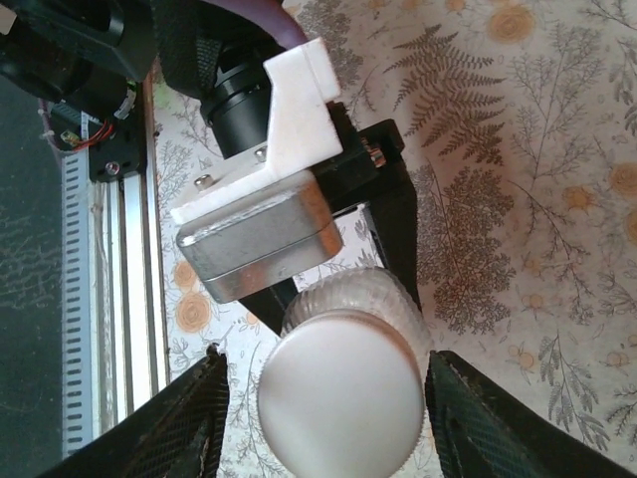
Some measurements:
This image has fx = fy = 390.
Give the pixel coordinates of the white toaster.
white toaster not found
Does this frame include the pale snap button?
nope
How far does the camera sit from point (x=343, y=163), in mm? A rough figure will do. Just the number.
104
